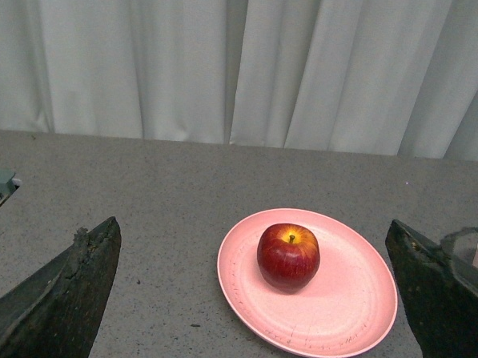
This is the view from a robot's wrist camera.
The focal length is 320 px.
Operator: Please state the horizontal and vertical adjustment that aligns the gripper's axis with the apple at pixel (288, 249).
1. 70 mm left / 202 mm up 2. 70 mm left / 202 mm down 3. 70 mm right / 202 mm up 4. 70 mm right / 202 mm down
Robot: 4
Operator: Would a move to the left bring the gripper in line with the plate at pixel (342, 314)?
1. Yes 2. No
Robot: 2
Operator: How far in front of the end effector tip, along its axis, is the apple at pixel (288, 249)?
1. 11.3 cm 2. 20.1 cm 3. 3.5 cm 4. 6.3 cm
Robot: 2
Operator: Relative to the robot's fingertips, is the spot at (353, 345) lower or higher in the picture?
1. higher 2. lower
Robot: 2
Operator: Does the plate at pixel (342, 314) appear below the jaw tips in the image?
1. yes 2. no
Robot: 1
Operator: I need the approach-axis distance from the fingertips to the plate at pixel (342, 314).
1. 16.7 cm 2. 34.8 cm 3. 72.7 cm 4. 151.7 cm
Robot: 1
